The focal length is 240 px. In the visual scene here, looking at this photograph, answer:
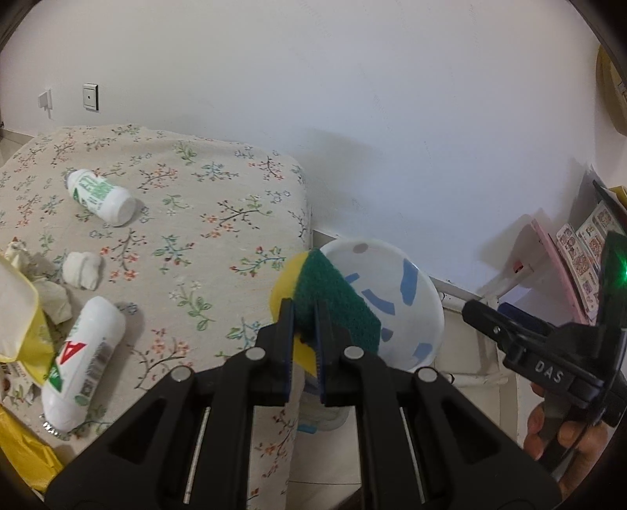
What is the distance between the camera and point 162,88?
39.5 centimetres

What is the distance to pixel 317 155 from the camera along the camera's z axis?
18.77 inches

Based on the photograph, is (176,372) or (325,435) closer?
(176,372)

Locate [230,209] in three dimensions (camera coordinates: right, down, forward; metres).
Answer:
(-0.078, -0.040, 0.248)

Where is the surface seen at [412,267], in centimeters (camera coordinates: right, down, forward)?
(14.9, 2.8, 30.3)

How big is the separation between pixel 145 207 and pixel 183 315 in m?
0.130

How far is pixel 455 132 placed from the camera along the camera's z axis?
36.5cm

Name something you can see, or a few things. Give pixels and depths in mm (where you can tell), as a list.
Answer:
- floral bedspread (196, 220): 226 mm
- white bin (415, 314): 302 mm
- pink shelf (549, 259)
- crumpled tissue (84, 269)

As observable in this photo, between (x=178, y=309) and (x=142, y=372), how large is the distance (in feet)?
0.198

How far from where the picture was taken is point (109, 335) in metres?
0.114

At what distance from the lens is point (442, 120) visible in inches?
14.07

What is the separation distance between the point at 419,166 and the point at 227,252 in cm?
42.0

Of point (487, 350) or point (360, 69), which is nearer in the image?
point (360, 69)

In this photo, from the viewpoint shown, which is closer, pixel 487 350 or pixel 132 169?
pixel 132 169

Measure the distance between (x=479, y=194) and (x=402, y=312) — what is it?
35.6 cm

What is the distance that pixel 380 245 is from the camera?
1.021 ft

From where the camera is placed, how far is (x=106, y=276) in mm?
159

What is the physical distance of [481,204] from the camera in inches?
17.88
